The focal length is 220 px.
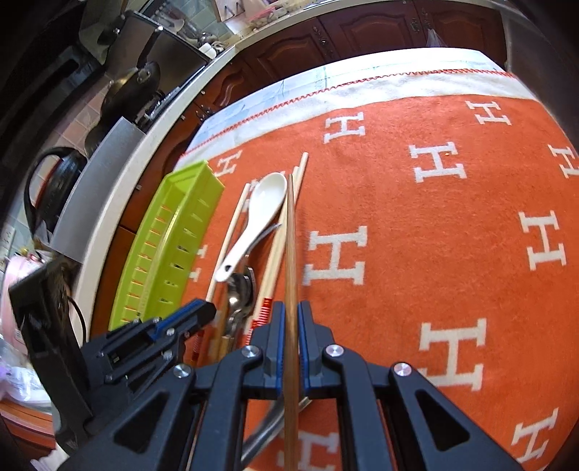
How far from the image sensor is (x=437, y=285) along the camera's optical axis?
0.384ft

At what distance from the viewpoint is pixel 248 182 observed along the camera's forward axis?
250 mm

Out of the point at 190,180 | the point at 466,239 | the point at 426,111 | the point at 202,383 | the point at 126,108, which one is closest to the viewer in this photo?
the point at 202,383

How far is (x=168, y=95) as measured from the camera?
56.1 cm

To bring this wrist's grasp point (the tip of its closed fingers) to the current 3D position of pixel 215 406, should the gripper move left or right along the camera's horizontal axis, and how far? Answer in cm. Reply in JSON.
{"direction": "left", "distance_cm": 2.2}

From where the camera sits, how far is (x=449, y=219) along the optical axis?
12.6 centimetres

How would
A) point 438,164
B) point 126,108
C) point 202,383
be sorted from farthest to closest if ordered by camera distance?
point 126,108, point 438,164, point 202,383

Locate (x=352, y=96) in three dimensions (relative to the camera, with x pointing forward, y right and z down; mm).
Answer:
(227, 80, -198)

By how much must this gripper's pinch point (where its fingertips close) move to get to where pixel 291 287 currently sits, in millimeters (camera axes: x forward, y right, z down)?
(2, 0, -14)

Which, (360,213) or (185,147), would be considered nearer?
(360,213)

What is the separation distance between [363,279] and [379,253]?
0.021m

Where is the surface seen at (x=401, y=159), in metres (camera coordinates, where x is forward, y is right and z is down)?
(0.162, 0.096, -0.078)

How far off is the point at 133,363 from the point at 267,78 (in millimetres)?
1035

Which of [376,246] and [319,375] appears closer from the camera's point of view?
[319,375]

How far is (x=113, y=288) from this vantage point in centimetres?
34.2

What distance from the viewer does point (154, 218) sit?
28.9 cm

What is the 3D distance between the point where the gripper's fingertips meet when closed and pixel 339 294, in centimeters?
3.9

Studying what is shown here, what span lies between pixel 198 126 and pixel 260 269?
549 millimetres

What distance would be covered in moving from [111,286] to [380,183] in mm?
489

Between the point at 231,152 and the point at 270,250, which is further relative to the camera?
the point at 231,152

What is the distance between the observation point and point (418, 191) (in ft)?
0.477

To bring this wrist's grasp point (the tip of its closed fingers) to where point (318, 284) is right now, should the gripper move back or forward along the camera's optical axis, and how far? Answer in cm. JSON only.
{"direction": "forward", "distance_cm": 3.0}

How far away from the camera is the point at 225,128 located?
37.8 cm

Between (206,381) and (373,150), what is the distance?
21.0 cm

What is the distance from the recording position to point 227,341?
164mm

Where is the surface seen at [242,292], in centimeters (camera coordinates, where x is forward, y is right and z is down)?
(17.7, -3.9, 3.5)

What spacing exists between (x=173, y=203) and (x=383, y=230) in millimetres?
306
